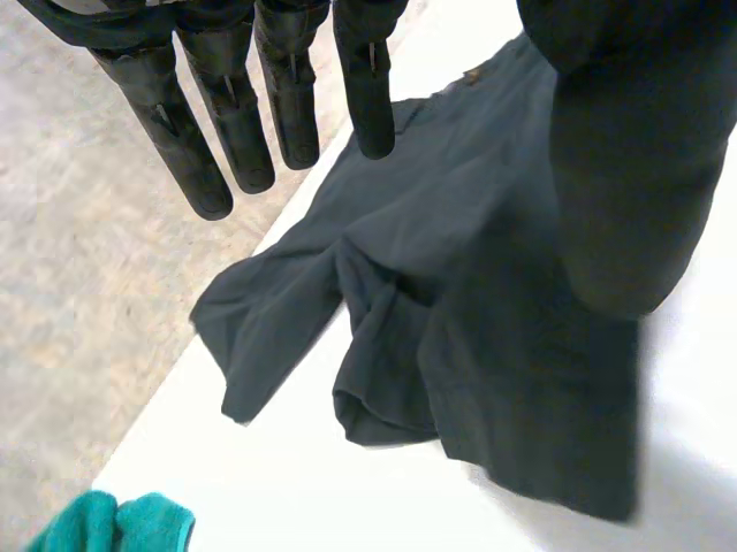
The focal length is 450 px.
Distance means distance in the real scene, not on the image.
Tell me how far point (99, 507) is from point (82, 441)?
25.6 cm

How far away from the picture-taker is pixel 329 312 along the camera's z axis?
40.4 cm

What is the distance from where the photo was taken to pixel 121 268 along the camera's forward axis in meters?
0.637

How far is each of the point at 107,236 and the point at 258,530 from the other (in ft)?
1.608

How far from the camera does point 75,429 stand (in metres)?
0.625

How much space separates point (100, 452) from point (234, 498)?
0.418 meters

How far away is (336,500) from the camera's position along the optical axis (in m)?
0.270

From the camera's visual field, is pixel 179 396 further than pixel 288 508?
Yes

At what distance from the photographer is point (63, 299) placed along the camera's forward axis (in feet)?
1.985

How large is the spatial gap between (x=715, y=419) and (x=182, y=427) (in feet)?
1.623

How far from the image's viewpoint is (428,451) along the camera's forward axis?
0.248 meters

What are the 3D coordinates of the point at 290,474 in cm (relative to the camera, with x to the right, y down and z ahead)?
(-5.5, 13.6, 31.5)

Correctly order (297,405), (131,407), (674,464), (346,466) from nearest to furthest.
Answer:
(674,464)
(346,466)
(297,405)
(131,407)

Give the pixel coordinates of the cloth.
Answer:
(461,289)

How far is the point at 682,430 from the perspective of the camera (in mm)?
174

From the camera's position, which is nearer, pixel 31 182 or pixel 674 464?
pixel 674 464

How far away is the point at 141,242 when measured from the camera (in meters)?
0.648

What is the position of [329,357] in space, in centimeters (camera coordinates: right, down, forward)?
(-3.2, 6.3, 36.9)
